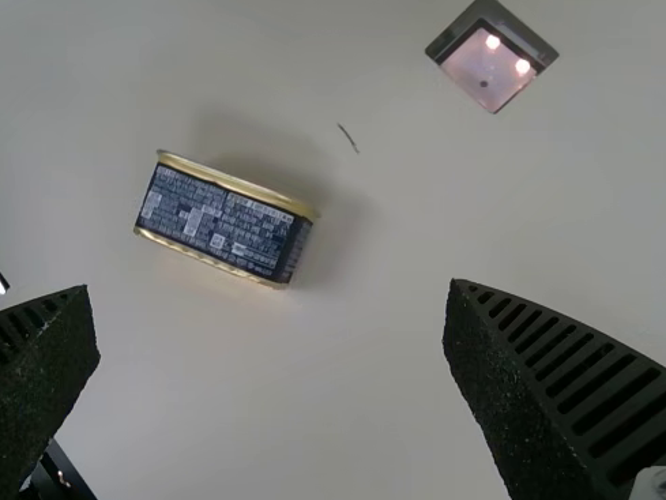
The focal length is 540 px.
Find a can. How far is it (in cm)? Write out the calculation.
Pixel: (215, 217)
Edges: (147, 193), (301, 249)
Span in pixels = √((301 - 147)² + (249 - 193)²) = 164 px
Physical span ≈ 9.4 cm
Distance = focal length × physical span / span in pixels = 540 × 9.4 / 164 = 31.0 cm
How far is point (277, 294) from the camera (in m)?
0.34
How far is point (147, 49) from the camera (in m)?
0.37
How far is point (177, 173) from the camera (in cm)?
30.2
